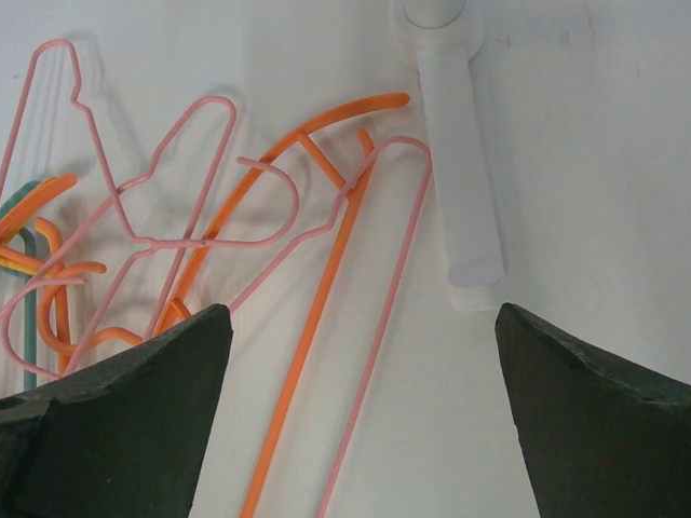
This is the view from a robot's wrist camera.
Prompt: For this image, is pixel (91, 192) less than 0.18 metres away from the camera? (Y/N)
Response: N

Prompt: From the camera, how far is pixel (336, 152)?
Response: 0.303 metres

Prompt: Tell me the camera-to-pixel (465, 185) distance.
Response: 0.253 metres

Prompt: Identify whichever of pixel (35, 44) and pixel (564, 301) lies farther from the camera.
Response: pixel (35, 44)

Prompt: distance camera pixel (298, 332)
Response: 0.278 metres

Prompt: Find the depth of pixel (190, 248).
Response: 0.315 metres

